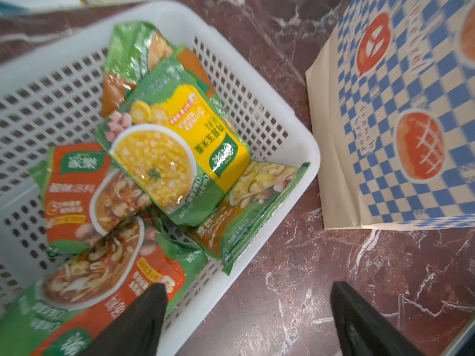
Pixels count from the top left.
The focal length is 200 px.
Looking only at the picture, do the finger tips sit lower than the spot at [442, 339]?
No.

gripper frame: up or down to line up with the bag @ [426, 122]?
Move up.

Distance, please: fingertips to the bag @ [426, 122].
I estimate 6.8 inches.

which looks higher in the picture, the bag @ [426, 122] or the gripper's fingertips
The bag @ [426, 122] is higher in the picture.

